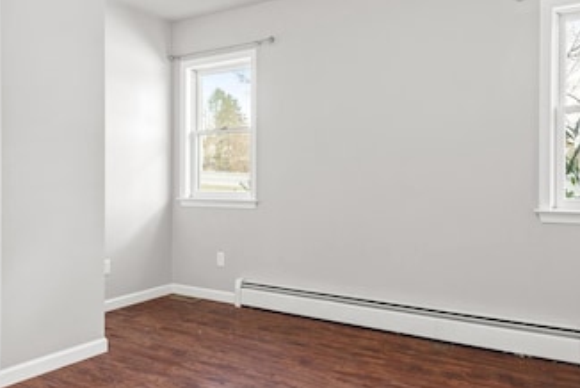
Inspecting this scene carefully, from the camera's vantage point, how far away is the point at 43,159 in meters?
3.19

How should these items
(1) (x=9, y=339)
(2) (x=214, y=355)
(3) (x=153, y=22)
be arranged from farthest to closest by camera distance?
1. (3) (x=153, y=22)
2. (2) (x=214, y=355)
3. (1) (x=9, y=339)

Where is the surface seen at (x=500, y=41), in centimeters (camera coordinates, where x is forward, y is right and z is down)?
(379, 139, -101)

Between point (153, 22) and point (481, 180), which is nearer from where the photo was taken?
point (481, 180)

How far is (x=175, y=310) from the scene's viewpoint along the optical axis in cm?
473

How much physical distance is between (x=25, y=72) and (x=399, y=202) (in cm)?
267

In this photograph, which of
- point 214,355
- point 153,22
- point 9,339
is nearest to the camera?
point 9,339

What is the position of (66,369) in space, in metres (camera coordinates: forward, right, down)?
(3.29, -1.33, 1.04)

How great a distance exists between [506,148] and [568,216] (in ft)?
1.86

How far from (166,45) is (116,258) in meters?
2.05

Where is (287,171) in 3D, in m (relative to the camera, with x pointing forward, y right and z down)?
(4.73, -0.03, -0.19)

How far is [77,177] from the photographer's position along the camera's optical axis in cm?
340

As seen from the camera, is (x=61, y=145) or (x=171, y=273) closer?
(x=61, y=145)

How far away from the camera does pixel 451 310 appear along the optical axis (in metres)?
4.02

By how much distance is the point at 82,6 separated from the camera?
11.1 feet

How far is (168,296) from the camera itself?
5.27 metres

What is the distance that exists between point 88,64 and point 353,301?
257cm

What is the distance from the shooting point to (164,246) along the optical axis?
531cm

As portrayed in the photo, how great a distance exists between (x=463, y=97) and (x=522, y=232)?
985 millimetres

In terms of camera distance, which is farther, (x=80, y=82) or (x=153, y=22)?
(x=153, y=22)

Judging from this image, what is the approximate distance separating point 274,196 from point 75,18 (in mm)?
2171

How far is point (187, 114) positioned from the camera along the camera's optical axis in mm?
5286

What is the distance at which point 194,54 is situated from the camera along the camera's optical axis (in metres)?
5.16
